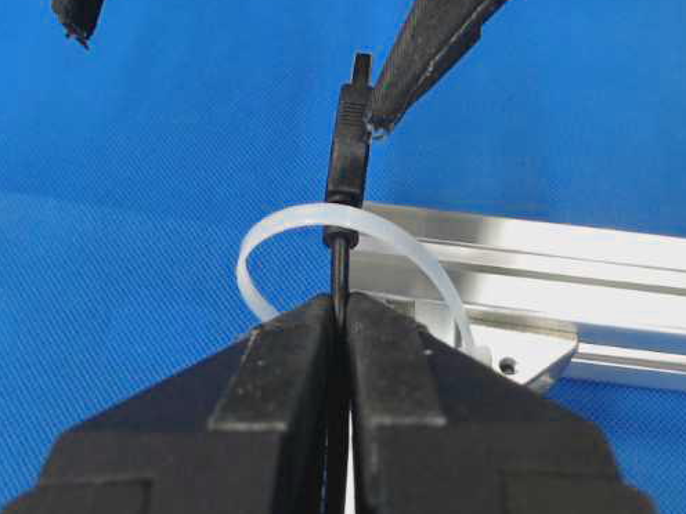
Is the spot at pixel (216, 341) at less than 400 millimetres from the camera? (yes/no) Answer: Yes
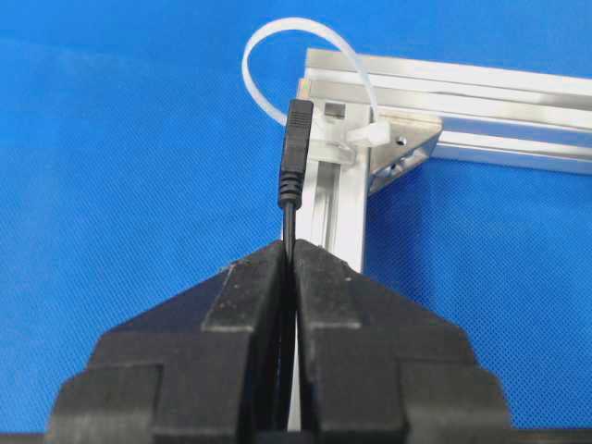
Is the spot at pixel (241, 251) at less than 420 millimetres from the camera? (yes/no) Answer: Yes
